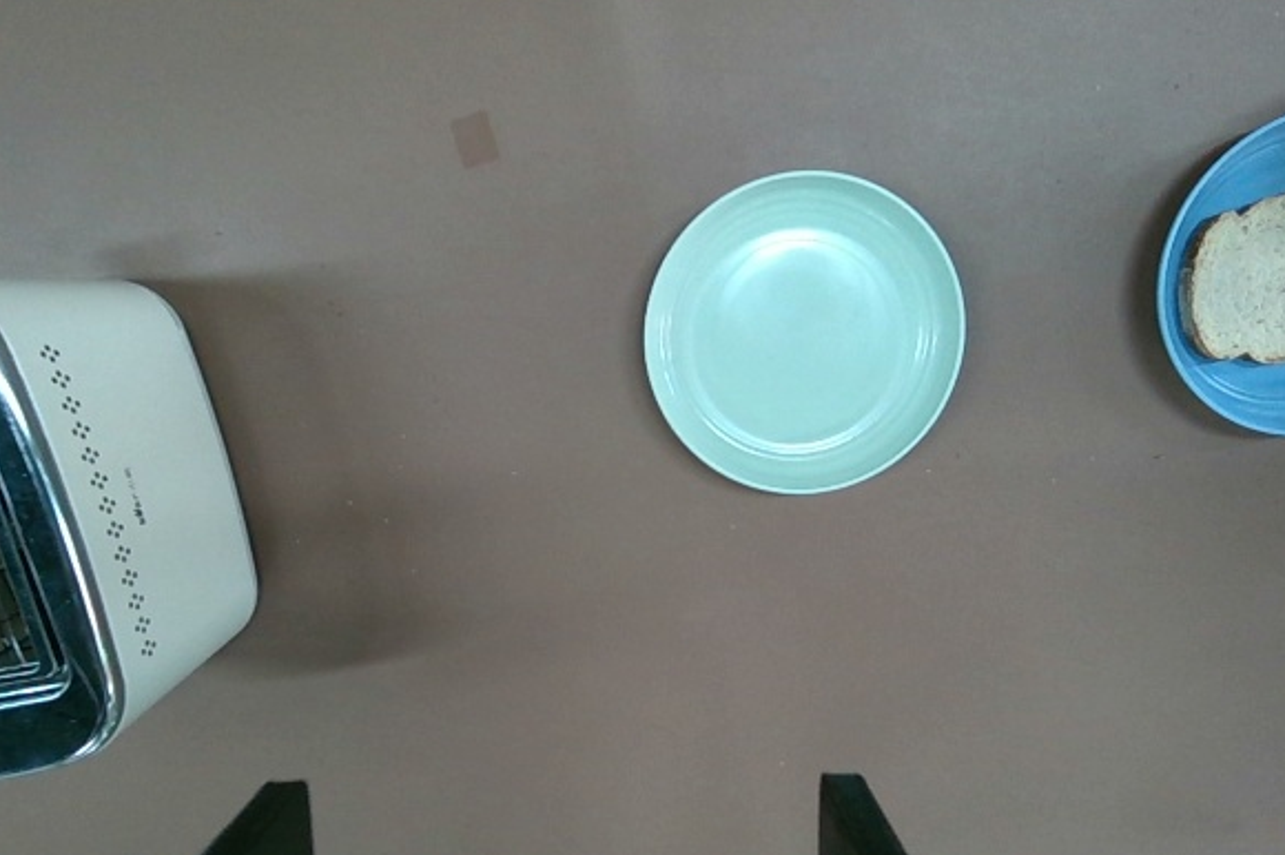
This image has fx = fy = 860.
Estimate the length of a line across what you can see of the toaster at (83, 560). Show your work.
Actual size ~ 25.3 cm
Edges: (83, 284), (83, 754)
Apparent size = 754 - 284 = 470 px
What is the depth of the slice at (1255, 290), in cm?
52.7
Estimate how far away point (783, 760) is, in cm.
61.7
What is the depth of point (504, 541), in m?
0.587
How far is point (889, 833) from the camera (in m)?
0.127
